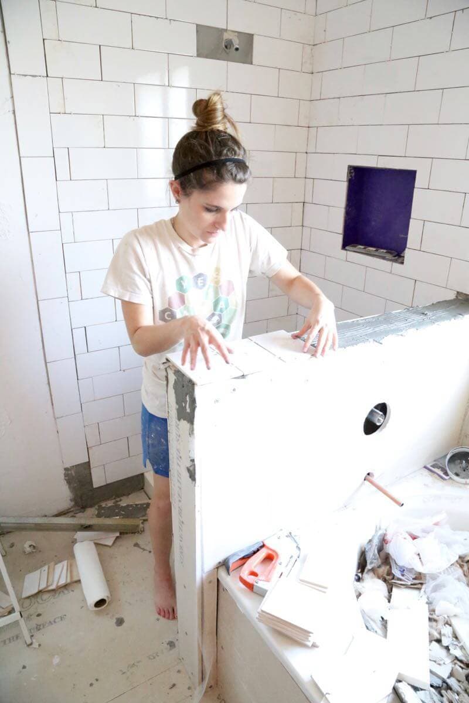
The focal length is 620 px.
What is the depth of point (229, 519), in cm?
150.0
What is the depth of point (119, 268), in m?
1.556
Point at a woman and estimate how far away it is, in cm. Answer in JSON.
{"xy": [197, 293], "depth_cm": 168.4}
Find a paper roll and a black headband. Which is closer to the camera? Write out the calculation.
Paper roll: at (91, 576), depth ≈ 207.3 cm
Black headband: at (207, 164), depth ≈ 148.1 cm
Comparison: 148.1 < 207.3
Closer to the camera: black headband
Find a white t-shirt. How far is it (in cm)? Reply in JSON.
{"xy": [190, 282], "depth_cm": 166.7}
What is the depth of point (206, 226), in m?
1.548
